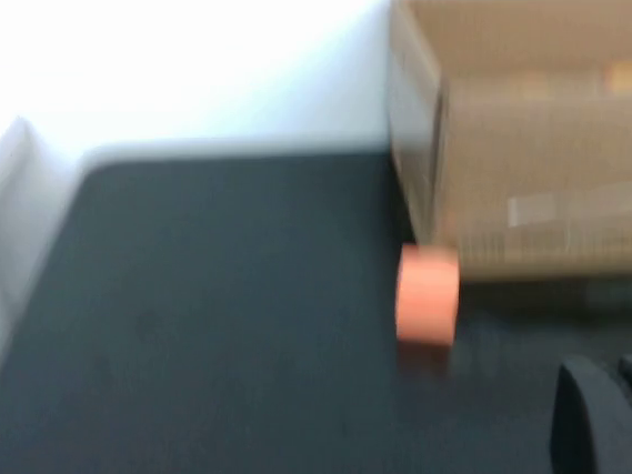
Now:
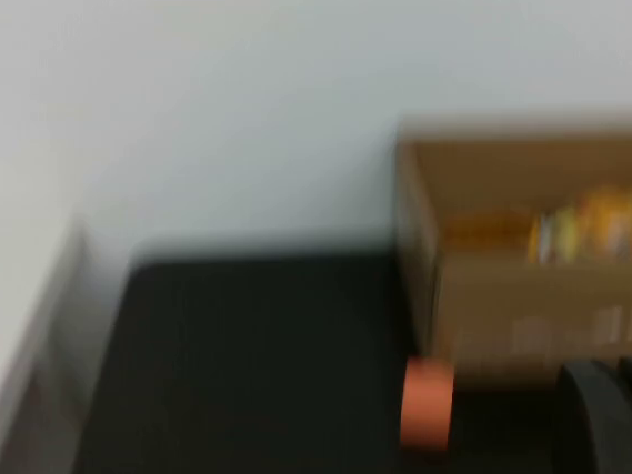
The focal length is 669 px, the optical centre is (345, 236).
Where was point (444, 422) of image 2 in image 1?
[450, 312]
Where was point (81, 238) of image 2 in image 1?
[24, 140]
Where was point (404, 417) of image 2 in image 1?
[401, 310]
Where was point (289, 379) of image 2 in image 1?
[263, 273]
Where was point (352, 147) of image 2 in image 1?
[339, 29]
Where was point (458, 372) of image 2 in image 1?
[464, 265]
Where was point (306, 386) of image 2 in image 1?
[283, 281]
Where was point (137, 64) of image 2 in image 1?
out of view
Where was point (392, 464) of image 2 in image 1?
[387, 357]
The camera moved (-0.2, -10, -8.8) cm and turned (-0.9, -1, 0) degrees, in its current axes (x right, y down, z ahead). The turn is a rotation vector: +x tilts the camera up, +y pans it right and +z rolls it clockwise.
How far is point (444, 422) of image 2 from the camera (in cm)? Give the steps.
In image 1: (450, 312)
Lens distortion: small
Corrected for the turn = (450, 312) rotated by (0.9, 1, 0) degrees = (462, 302)
Disparity in y = 302 - 422 = -120 px
Pixels from centre = 302 - 236 = 66 px
Depth = (focal length * move down - pixels from centre * move ahead) / disparity = (669 * (-10) - 66 * (-8.8)) / (-120) = (-6690 - (-580.8)) / (-120) = -6109.2 / (-120) = 50.9 cm
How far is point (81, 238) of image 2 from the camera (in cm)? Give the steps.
In image 1: (24, 140)
Lens distortion: small
Corrected for the turn = (24, 140) rotated by (0.9, 1, 0) degrees = (38, 130)
Disparity in y = 130 - 238 = -108 px
Pixels from centre = 130 - 236 = -106 px
Depth = (focal length * move down - pixels from centre * move ahead) / disparity = (669 * (-10) - (-106) * (-8.8)) / (-108) = (-6690 - 932.8) / (-108) = -7622.8 / (-108) = 70.6 cm
